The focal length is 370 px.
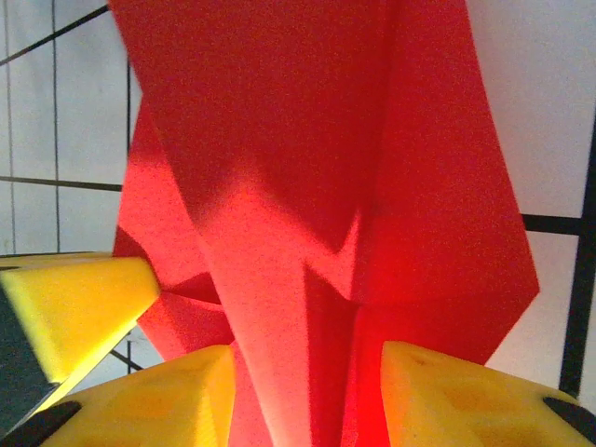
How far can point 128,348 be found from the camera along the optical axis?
0.211 m

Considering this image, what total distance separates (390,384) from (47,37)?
314mm

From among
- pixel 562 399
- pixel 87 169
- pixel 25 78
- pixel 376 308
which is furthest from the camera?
pixel 25 78

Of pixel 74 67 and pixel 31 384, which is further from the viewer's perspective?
pixel 74 67

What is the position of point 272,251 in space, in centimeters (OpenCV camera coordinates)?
(-0.7, 0.7, 10.3)

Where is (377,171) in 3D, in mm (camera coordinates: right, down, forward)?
(22, -15, 102)

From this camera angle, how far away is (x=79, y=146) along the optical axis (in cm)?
23.5

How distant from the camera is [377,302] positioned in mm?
104

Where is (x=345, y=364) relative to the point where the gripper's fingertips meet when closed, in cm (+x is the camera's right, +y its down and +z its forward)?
(1.2, 0.6, 1.6)

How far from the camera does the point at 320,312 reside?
0.345 feet

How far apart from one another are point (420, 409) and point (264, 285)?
0.174 ft

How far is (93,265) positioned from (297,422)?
3.08 inches

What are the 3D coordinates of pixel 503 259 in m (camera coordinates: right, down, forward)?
(0.050, 0.008, 0.088)

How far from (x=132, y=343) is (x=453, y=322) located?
180 mm

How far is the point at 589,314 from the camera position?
0.271ft

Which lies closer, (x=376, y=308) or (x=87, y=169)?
(x=376, y=308)

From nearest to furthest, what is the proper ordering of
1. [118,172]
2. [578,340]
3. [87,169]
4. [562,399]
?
[562,399]
[578,340]
[118,172]
[87,169]

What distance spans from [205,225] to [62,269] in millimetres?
44

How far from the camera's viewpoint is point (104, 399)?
65mm

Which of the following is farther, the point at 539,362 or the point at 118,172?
the point at 118,172

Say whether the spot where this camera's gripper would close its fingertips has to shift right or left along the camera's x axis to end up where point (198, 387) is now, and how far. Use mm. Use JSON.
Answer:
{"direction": "left", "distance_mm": 21}

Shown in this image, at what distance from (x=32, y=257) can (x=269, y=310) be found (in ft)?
0.319

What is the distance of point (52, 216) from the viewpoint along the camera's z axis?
27.0 cm

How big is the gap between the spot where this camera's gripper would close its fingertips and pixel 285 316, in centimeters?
1.6

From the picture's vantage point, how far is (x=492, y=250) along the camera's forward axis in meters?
0.089

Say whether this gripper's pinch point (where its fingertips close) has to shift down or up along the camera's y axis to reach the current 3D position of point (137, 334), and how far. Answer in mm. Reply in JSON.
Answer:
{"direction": "down", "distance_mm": 25}

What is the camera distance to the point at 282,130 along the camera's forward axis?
0.100 metres
